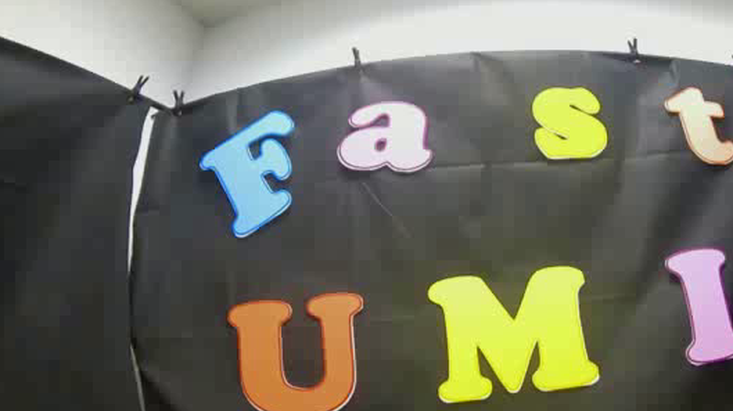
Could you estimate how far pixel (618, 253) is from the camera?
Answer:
33 in
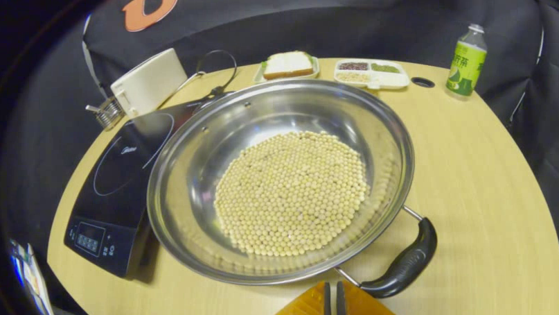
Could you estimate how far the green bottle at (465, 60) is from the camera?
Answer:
11 in
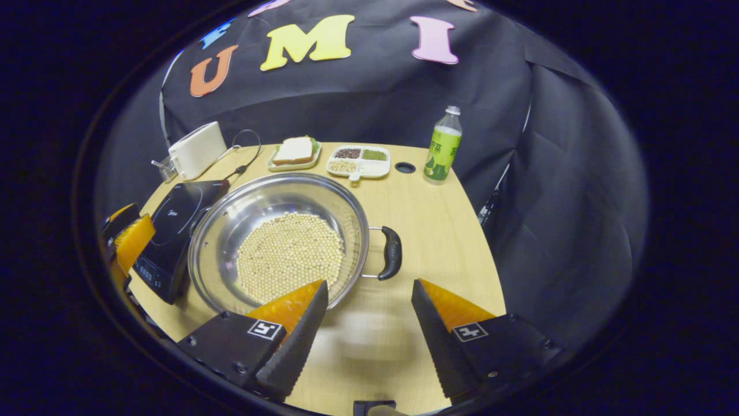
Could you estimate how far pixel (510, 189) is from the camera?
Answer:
25 in
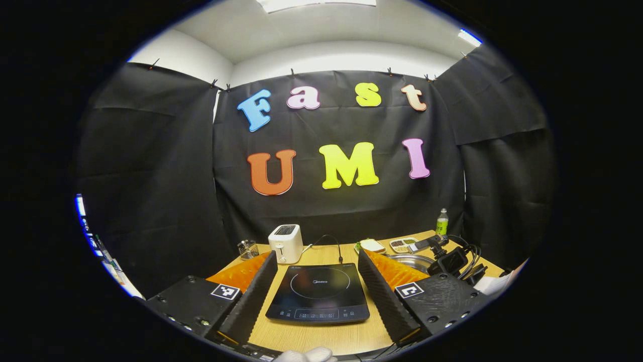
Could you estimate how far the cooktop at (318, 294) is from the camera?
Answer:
14 in
